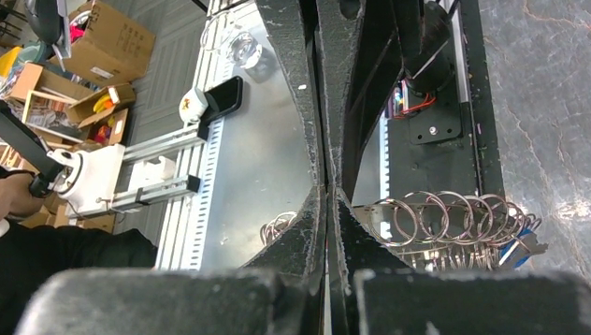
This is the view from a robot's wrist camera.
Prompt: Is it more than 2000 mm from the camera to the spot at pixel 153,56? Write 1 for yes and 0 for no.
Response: 1

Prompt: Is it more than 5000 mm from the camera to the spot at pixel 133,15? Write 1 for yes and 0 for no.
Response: 0

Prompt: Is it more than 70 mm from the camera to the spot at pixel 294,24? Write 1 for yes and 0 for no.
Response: 1

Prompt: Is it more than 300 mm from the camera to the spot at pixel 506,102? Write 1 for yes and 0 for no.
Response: 1

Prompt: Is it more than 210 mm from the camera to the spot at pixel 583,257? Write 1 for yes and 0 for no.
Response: 1

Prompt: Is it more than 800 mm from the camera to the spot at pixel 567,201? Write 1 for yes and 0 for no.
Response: 0

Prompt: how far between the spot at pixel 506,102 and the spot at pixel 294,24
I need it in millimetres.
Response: The Euclidean distance from the spot at pixel 506,102 to the spot at pixel 294,24 measures 428 mm.

